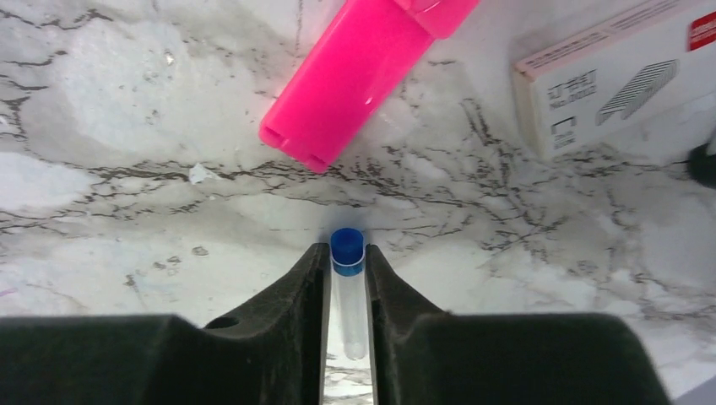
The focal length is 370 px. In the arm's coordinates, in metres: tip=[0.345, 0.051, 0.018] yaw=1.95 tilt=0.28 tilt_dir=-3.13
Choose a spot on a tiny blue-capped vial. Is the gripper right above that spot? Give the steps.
Tiny blue-capped vial: pixel (346, 238)
Where the gripper would land: (347, 251)
Error right in the picture ≈ 0.000 m
Error up in the picture ≈ 0.006 m
Picture right, in the arm's axes = (cos(yaw), sin(yaw)) = (cos(1.95), sin(1.95)) = (-0.370, 0.929)
Picture up, in the arm's axes = (-sin(yaw), cos(yaw)) = (-0.929, -0.370)
Move = error right * picture right + error up * picture up = 0.000 * (-0.370, 0.929) + 0.006 * (-0.929, -0.370) = (-0.006, -0.002) m
Goal = tip + move = (0.345, 0.051) + (-0.006, -0.002) = (0.339, 0.049) m
Distance to move = sqrt((-0.006)^2 + (-0.002)^2) = 0.006 m
Lined up (within 0.02 m)? 0.006 < 0.02, so yes
